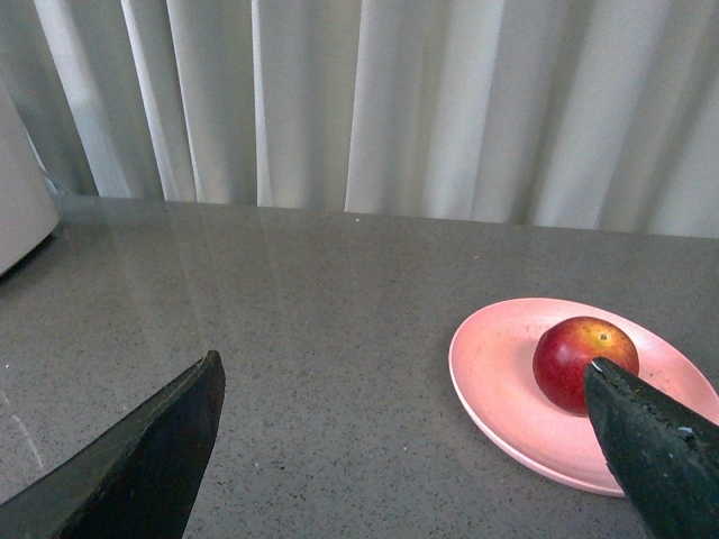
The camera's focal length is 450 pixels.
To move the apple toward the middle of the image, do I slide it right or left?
left

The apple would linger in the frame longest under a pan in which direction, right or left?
right

